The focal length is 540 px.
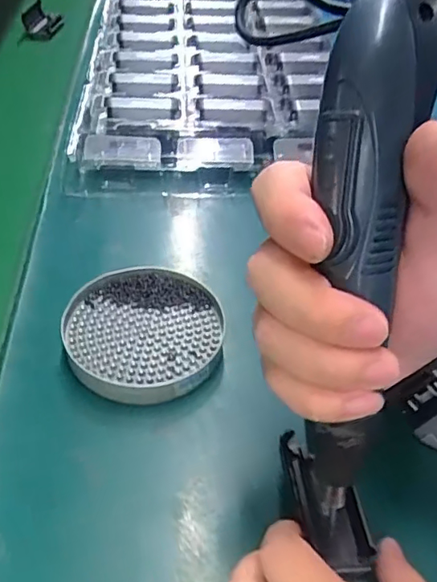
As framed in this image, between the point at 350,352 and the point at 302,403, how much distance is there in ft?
0.09

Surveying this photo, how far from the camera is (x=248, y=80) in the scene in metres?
0.59

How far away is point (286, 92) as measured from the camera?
604 mm

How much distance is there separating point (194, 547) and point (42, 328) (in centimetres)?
20.0

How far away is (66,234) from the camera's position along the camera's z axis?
0.48 m

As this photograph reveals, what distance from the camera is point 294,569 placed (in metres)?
0.21

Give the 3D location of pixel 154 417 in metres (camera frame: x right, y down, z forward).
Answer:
(-0.042, 0.084, 0.349)

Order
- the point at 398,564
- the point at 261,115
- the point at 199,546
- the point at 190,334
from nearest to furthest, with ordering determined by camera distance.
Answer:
the point at 398,564 < the point at 199,546 < the point at 190,334 < the point at 261,115

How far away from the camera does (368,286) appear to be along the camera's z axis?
8.18 inches

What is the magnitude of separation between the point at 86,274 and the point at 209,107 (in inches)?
8.41

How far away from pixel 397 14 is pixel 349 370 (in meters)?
0.12

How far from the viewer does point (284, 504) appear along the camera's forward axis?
0.32 m

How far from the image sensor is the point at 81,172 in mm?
531

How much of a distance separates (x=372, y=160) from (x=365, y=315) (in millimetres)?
54

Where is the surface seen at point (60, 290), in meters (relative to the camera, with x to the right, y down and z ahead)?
(-0.131, 0.000, 0.438)

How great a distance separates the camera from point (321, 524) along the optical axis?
0.990 ft

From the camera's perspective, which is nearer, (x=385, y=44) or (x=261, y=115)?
(x=385, y=44)

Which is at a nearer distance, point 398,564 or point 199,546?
point 398,564

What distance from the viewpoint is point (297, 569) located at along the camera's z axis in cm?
21.4

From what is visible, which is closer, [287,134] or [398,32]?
[398,32]

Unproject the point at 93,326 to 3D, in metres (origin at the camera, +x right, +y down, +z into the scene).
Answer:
(-0.091, 0.026, 0.385)

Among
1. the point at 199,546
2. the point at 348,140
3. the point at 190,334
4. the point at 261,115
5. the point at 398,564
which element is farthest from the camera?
the point at 261,115

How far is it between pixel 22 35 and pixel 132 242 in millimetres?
480
